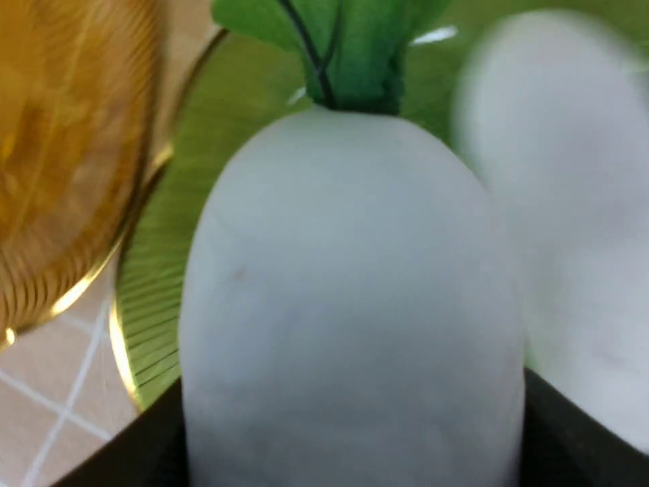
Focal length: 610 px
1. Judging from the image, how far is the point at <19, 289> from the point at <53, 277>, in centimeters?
1.8 cm
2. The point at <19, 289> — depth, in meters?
0.244 m
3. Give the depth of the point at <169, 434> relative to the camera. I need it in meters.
0.091 m
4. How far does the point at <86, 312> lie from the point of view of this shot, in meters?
0.251 m
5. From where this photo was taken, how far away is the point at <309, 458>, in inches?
3.3 in
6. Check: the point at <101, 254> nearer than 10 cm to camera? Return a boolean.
false
